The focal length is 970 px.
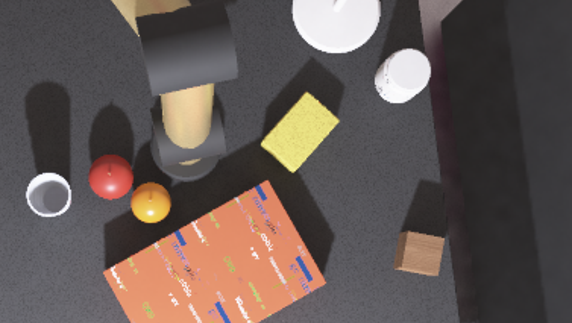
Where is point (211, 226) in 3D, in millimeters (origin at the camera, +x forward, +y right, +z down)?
(1537, -118, 104)

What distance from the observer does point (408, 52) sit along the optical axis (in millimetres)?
1570

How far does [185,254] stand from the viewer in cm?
152.7

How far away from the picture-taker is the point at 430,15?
2.501m

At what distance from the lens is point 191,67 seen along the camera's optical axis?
103.8 centimetres

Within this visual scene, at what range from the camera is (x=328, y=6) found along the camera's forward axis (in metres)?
1.644

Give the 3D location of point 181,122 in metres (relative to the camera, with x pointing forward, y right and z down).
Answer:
(1.254, -0.135, -0.051)

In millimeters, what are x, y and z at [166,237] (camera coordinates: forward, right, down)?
(1527, -190, 120)

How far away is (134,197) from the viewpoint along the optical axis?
153.8cm

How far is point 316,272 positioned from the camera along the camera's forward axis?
1.548 m

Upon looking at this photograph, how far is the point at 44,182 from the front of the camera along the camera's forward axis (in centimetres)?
151.9

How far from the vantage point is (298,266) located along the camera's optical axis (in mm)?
1546
